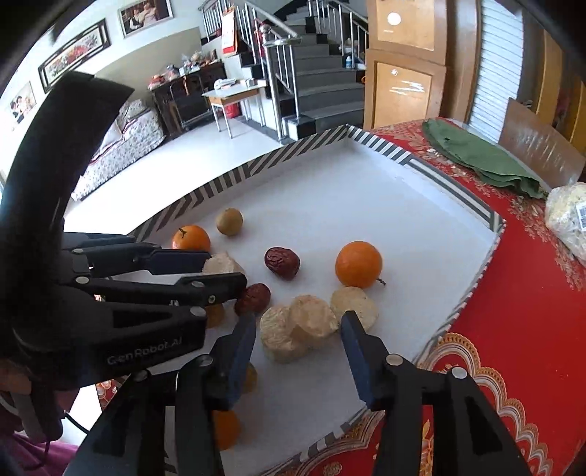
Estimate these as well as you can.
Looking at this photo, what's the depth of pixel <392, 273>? 16.8 centimeters
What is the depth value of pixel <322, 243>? 19.1 centimeters
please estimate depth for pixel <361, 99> 209.6 centimeters
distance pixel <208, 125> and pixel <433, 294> 322.2 centimeters
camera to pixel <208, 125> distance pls 248.0 centimeters
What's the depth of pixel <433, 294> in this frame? 15.3 centimeters
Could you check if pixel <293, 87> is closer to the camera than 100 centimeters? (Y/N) N
